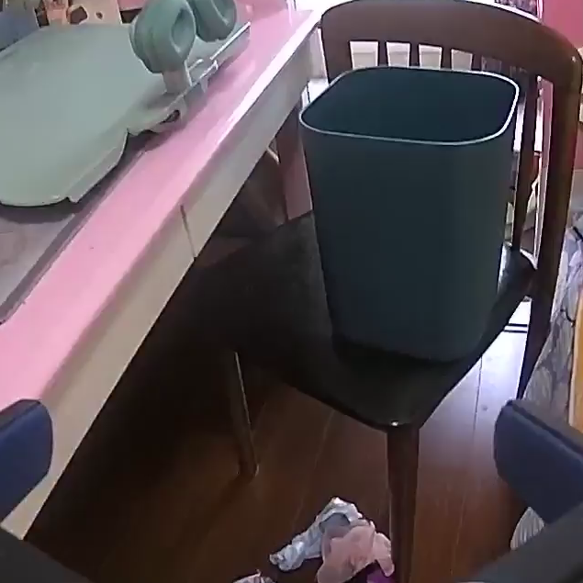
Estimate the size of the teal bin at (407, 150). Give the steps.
Actual size ≈ 34.7 cm
Edge pixels: (386, 350), (413, 68)
Size in the image = √((413 − 386)² + (350 − 68)²) = 283 px
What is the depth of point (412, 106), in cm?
83.5
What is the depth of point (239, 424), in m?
1.167
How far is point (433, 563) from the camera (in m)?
1.021
